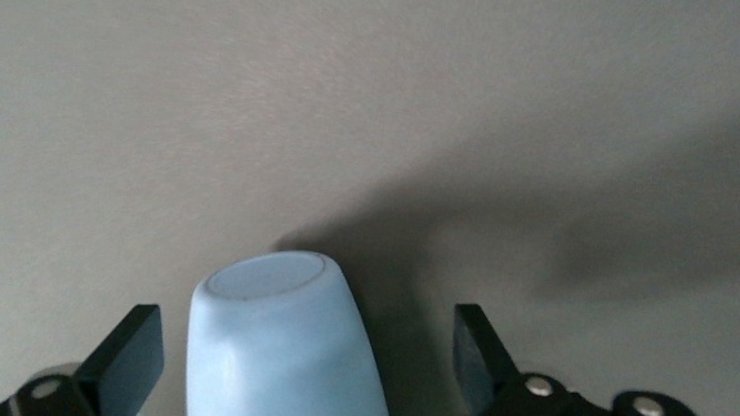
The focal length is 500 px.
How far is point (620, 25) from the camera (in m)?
0.139
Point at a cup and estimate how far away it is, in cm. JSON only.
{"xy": [282, 376], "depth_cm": 13.3}
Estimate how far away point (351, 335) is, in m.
0.150
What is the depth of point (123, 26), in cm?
19.6
